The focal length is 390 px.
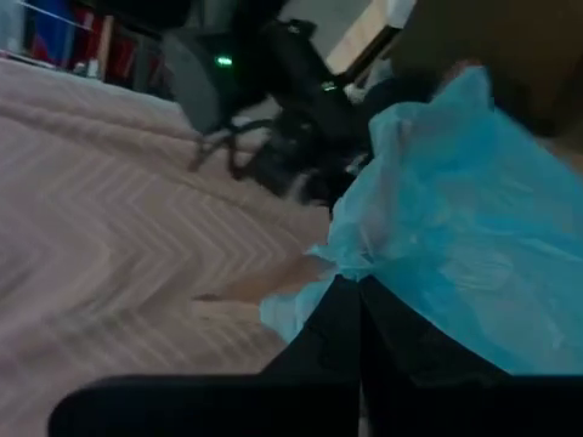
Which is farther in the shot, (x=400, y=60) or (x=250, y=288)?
(x=250, y=288)

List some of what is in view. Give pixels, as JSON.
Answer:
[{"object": "blue bag", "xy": [514, 267]}]

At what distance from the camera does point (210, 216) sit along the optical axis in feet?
4.45

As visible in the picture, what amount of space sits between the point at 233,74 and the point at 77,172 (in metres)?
1.07

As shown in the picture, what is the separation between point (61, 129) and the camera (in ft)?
4.04

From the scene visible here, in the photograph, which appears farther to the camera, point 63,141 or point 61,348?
point 63,141

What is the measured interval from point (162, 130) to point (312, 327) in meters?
1.46

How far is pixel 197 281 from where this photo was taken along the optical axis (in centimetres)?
121.9

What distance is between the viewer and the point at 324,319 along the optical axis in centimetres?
7.5

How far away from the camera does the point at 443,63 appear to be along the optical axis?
1.143ft

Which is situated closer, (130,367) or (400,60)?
(400,60)

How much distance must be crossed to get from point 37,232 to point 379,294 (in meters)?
1.19

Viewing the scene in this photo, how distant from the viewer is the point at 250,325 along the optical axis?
1230 millimetres

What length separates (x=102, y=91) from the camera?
138.0cm

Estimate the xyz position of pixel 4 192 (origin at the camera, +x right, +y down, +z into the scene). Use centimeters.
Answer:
(-74.2, -6.7, 107.3)

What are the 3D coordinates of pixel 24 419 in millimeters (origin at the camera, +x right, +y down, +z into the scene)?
(-558, 423, 860)

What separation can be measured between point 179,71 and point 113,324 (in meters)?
0.91

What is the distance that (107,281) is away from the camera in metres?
1.08
